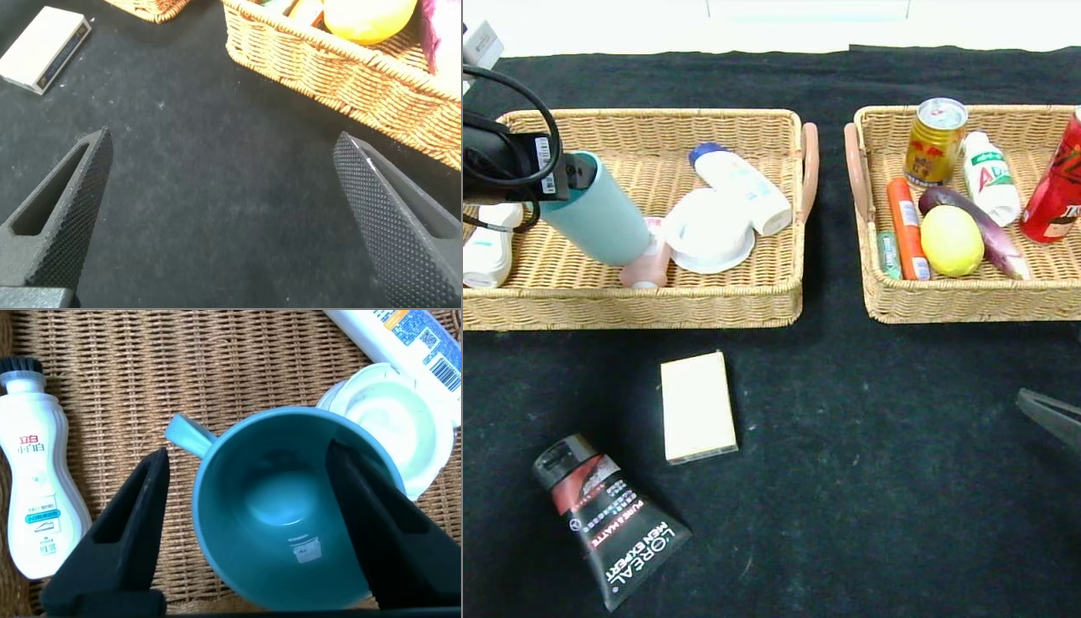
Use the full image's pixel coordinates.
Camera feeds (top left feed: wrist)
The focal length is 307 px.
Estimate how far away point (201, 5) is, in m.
0.323
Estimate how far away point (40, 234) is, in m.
0.080
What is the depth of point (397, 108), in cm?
19.8
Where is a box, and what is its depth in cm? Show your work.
Position in the image: (42, 48)
Endpoints: (16, 84), (71, 11)
Apparent size = sqrt((71 - 16)^2 + (84 - 11)^2) = 91 px
True size ≈ 9.7 cm
Depth = focal length * true size / apparent size = 307 * 9.7 / 91 = 32.7 cm
